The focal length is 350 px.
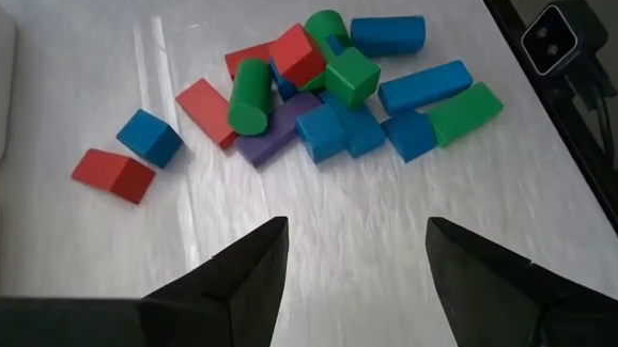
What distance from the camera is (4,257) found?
263 mm

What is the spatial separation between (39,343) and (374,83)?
25.9 cm

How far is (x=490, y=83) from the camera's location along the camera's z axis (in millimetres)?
299

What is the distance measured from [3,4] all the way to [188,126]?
0.255 meters

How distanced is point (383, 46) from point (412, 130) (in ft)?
0.276

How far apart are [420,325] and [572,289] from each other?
0.195 m

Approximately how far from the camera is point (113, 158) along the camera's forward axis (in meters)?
0.266

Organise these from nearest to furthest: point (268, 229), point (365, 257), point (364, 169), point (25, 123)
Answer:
point (268, 229)
point (365, 257)
point (364, 169)
point (25, 123)

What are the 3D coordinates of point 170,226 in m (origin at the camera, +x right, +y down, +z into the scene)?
(-0.106, 0.041, 0.267)

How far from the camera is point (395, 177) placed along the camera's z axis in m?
0.272

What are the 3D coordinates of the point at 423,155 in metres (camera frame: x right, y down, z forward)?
(0.093, -0.015, 0.278)

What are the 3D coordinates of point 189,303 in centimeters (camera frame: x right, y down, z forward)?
(-2.0, 2.2, 5.9)

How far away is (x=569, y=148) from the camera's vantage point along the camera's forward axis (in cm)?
27.7

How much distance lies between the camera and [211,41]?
12.98 inches

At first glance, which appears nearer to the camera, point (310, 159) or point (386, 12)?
point (310, 159)

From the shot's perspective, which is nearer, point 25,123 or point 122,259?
point 122,259

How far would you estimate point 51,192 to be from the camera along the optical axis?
281 millimetres

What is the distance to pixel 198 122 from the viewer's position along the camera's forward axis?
28.3cm

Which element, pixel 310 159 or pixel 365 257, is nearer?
pixel 365 257

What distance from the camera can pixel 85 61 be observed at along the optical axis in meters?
0.328

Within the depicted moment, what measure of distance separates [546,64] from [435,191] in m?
0.142

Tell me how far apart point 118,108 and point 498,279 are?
32.7 centimetres

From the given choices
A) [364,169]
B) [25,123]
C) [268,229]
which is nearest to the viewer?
[268,229]
